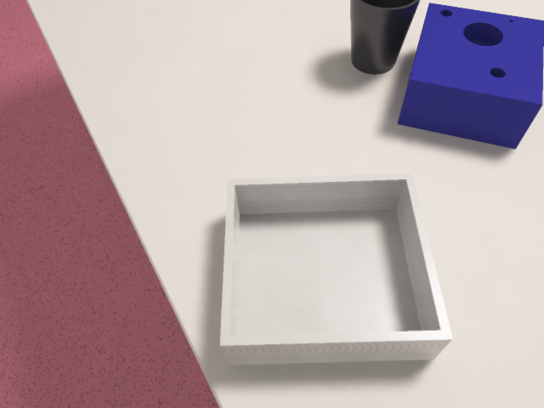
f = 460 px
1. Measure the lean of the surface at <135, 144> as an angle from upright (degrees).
90
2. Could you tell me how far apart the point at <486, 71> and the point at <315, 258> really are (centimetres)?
24.2
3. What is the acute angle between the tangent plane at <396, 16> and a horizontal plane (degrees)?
83
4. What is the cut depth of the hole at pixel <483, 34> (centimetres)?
2.1
